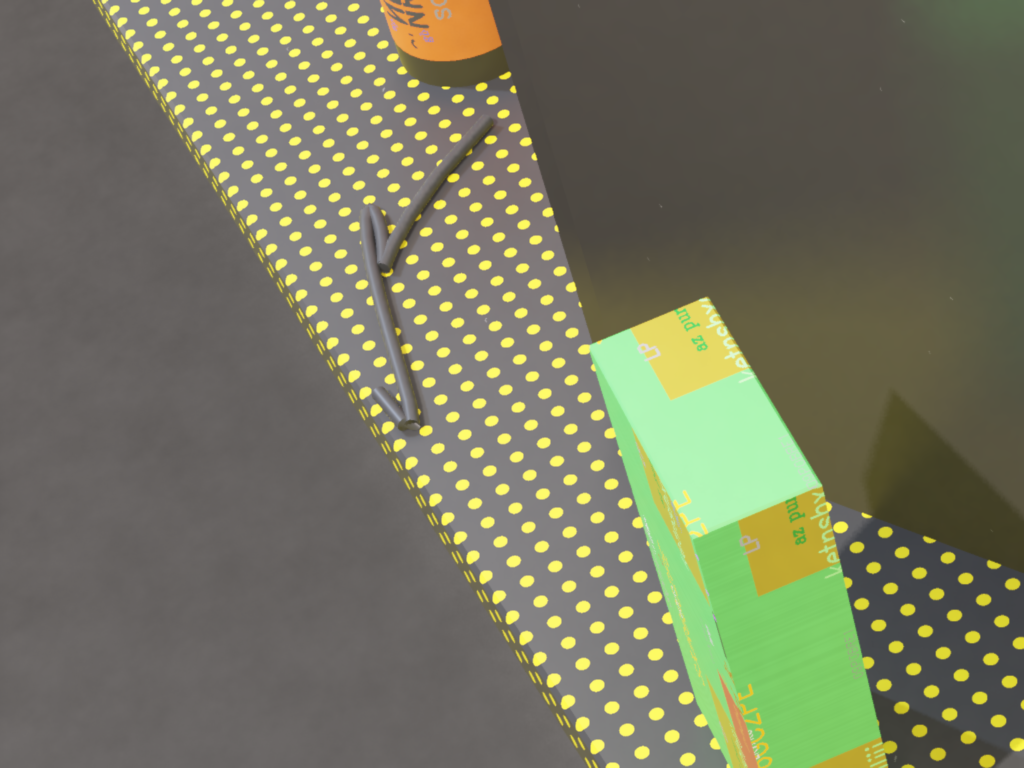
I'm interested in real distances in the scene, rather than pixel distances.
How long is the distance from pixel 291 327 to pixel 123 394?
15.3 cm

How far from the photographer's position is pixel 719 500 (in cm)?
77.7

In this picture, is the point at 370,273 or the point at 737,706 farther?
the point at 370,273

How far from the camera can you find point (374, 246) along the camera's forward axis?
1151 mm

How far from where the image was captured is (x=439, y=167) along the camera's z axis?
1174mm

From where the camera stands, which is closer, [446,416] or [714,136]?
[714,136]

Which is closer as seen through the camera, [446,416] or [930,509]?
[930,509]

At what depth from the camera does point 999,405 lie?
90.1 cm

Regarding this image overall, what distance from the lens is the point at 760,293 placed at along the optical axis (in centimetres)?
93.9

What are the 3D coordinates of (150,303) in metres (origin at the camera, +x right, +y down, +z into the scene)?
(-0.316, -0.070, 2.458)

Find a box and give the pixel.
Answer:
[739,547]

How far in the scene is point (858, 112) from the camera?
2.758 feet

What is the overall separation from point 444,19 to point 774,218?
1.066 feet

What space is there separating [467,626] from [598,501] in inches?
43.09

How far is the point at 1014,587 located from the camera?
0.957 m

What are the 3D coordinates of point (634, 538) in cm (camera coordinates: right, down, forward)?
(4.4, 5.6, 101.3)

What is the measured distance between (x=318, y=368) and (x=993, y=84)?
5.199ft

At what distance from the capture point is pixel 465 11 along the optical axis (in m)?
1.189
